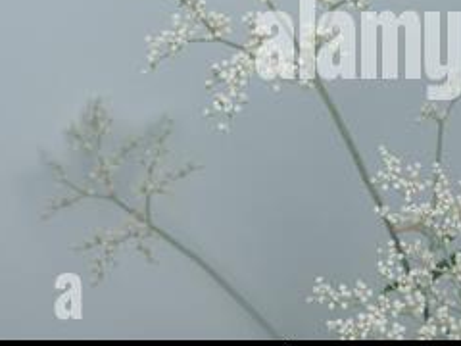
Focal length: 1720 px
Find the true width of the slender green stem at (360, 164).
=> 0.003 m
